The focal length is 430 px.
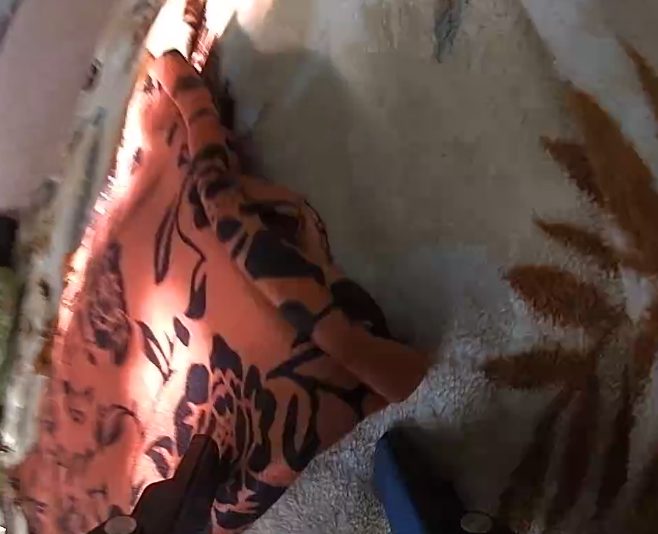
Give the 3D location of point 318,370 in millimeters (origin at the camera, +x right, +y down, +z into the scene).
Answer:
(-2, 25, 104)

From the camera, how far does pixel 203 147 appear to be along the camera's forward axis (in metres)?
0.16

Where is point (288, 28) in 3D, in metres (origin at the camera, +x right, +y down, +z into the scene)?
(-0.017, -0.118, 0.188)

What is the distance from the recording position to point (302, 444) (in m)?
0.10

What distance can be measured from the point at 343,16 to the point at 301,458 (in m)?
0.17

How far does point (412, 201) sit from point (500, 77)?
0.146 ft

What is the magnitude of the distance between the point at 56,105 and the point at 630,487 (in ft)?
2.28

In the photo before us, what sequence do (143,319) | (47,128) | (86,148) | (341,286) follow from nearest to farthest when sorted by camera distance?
(341,286) < (143,319) < (86,148) < (47,128)

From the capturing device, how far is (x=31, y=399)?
47.8 centimetres

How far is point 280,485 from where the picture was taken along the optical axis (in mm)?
108

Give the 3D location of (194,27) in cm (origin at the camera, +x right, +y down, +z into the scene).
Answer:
(-9.8, -19.2, 28.7)

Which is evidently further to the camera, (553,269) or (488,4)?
(488,4)

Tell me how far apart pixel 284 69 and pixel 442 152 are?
0.10 metres

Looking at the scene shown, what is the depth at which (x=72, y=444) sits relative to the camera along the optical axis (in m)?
0.24

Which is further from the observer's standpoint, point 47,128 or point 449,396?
point 47,128

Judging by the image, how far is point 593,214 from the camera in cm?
8.2

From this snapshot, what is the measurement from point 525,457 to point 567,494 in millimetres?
14

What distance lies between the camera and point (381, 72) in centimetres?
13.6

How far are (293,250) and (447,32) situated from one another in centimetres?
8.7

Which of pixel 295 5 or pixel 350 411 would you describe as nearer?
pixel 350 411

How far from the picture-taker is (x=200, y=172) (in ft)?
0.50

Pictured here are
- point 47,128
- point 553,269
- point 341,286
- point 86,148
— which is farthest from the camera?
point 47,128

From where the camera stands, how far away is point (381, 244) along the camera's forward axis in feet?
0.41
